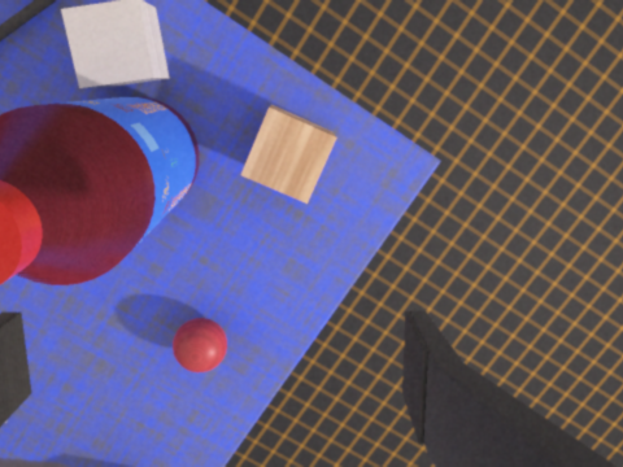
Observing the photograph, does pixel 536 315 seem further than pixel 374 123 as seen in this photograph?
Yes

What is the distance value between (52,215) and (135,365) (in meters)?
0.215

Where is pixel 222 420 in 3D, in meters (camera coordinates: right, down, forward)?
(-0.059, 0.125, 0.379)

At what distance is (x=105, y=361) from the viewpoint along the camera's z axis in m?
0.365

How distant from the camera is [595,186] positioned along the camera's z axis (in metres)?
1.151

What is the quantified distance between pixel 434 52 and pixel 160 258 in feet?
2.860

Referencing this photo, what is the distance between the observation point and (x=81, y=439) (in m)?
0.379

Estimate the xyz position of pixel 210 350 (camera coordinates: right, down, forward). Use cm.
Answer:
(-5.9, 6.9, 33.3)

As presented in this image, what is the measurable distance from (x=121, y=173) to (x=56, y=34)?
0.163 meters

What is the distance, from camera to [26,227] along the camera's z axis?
157mm

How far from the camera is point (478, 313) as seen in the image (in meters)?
1.215

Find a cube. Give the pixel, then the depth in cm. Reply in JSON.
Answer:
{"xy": [288, 153], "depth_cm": 29.6}

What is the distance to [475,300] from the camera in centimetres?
120.7

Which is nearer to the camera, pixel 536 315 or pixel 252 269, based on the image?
pixel 252 269

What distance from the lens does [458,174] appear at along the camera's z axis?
1.136 metres

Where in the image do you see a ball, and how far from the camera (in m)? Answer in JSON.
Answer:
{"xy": [200, 345], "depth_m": 0.330}

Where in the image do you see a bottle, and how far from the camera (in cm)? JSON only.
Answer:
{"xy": [56, 192], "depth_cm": 17.7}

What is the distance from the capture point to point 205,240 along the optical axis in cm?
34.7

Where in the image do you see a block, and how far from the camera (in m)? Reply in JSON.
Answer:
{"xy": [116, 43], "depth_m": 0.280}

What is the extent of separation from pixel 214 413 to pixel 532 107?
953 millimetres
